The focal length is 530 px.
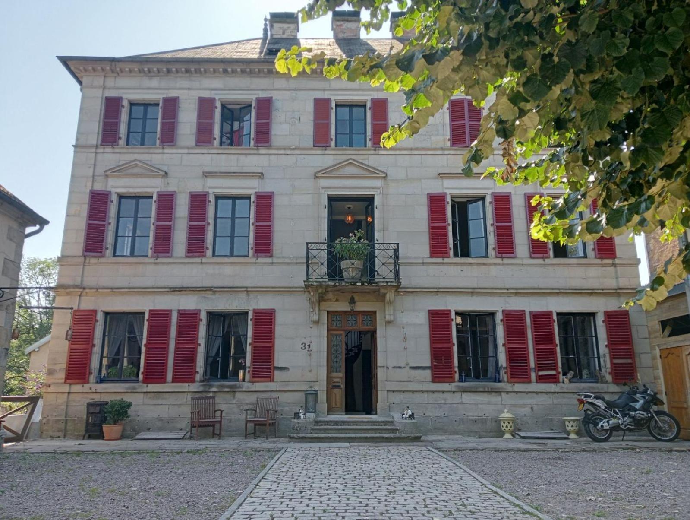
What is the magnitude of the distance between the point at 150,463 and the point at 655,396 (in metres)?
10.2

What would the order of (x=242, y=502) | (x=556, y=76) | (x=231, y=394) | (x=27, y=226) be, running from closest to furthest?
1. (x=556, y=76)
2. (x=242, y=502)
3. (x=27, y=226)
4. (x=231, y=394)

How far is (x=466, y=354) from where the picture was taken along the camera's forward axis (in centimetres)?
1308

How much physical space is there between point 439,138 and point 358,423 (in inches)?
301

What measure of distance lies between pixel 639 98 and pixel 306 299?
33.6 ft

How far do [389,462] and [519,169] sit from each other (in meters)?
5.38

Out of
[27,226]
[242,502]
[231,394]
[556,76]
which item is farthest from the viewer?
[231,394]

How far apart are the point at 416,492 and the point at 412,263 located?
7694mm

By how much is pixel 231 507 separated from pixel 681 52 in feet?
18.0

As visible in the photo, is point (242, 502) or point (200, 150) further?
point (200, 150)

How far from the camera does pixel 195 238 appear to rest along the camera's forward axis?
13445 millimetres

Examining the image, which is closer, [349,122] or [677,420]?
[677,420]

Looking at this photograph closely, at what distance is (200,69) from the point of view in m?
14.5

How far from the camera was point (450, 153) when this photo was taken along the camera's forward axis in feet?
46.3

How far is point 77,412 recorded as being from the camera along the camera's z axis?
1247cm

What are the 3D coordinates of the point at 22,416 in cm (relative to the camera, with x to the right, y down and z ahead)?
(-714, 347, 1174)

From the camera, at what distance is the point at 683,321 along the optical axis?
38.6ft

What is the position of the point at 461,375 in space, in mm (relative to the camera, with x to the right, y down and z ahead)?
(2833, 2807, 12859)

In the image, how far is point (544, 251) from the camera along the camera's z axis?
44.0ft

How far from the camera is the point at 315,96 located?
14.5m

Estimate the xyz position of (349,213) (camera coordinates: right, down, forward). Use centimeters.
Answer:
(12, -135, 1529)

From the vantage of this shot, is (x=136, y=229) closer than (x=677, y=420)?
No

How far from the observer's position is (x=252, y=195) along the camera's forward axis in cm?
1383
